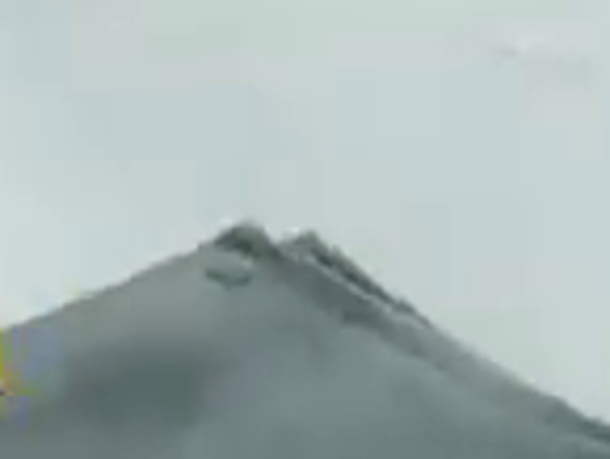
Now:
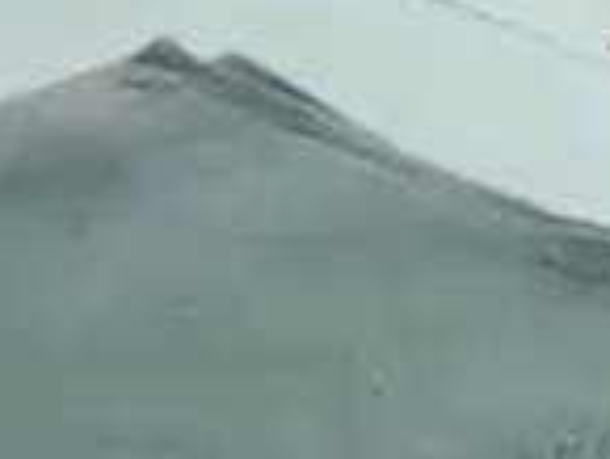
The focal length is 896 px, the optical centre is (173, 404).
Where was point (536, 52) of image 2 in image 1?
out of view
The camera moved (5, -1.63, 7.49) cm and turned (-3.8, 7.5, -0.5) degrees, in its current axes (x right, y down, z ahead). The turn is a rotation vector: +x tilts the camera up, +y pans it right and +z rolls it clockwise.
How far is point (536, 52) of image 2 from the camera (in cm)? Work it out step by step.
Match in image 1: out of view, so can't triangulate
Depth: about 32.4 cm
